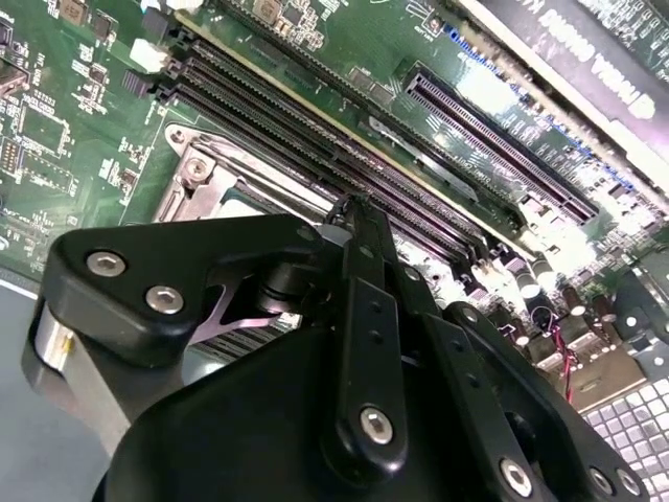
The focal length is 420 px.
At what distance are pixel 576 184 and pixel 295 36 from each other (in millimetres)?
120

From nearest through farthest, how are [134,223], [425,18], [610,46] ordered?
[610,46], [425,18], [134,223]

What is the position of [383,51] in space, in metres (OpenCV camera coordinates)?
(0.017, -0.065, 0.137)

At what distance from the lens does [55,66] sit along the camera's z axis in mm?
147

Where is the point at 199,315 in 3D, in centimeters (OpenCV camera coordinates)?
(-2.5, 1.2, 7.6)

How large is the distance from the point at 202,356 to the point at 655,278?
22.5 centimetres

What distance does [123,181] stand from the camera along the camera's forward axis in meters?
0.174

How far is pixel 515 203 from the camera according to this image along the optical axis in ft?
0.554

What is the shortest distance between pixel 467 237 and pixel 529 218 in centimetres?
2.6

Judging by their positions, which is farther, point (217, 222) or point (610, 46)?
point (217, 222)

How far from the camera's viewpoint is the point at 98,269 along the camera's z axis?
0.073m

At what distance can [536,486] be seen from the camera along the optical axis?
66 millimetres

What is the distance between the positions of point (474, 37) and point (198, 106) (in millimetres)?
107

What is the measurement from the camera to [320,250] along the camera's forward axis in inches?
4.45

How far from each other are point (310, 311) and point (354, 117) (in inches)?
2.46

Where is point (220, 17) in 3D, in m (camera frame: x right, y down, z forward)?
(-0.033, -0.067, 0.120)

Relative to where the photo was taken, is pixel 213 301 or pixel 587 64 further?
pixel 213 301

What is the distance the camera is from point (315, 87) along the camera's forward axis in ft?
0.418

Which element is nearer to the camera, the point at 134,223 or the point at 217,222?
the point at 217,222

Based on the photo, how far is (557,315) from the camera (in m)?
0.189

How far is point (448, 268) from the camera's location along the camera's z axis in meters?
0.191

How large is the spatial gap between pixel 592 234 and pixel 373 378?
0.148 meters

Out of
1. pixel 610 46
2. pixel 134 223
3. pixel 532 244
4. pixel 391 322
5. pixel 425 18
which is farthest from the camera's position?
pixel 134 223
